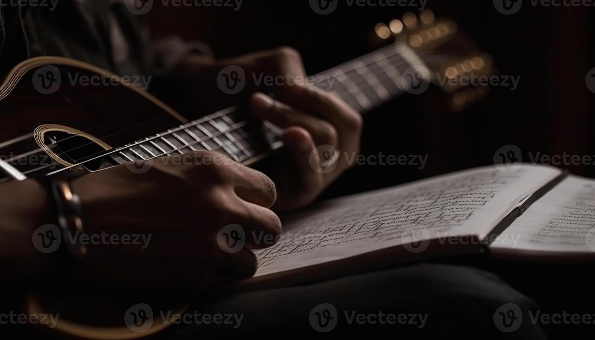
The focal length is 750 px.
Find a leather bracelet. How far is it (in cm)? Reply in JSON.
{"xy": [69, 219], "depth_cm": 47.1}
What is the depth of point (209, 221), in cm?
50.1
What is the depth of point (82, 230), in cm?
47.4
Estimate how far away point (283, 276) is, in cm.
51.4
